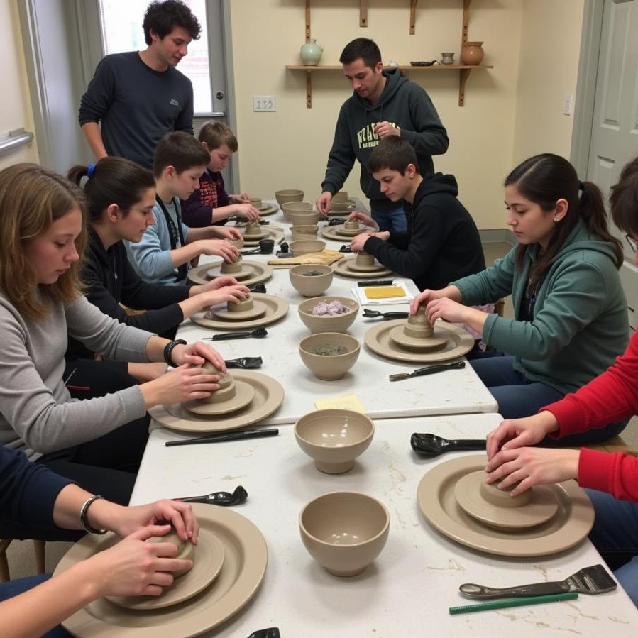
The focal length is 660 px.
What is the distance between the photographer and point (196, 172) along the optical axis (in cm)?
261

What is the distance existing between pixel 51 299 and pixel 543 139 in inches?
165

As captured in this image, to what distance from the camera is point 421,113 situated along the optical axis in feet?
10.9

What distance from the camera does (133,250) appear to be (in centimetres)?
249

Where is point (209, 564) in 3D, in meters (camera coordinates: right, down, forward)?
(-0.16, 0.35, 0.94)

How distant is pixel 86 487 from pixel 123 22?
14.3ft

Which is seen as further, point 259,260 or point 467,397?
point 259,260

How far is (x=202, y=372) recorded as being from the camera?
141 centimetres

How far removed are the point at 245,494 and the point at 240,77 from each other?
14.6 ft

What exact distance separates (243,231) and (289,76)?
2437 millimetres

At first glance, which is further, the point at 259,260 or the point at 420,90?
the point at 420,90

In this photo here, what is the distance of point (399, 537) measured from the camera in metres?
1.01

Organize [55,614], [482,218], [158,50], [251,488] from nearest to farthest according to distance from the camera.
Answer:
[55,614]
[251,488]
[158,50]
[482,218]

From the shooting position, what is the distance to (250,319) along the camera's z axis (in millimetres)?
1919

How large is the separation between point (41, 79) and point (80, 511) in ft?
11.9

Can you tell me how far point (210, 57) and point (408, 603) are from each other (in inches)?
192

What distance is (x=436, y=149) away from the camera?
326 cm

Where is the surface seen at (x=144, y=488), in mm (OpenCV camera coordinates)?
(-305, 297, 1159)

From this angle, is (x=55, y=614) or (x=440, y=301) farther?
(x=440, y=301)

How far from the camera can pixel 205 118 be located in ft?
16.7

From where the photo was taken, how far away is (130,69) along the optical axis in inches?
133

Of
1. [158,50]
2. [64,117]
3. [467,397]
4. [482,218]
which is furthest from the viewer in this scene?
[482,218]

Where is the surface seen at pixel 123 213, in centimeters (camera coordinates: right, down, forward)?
(-59, -32, 202)
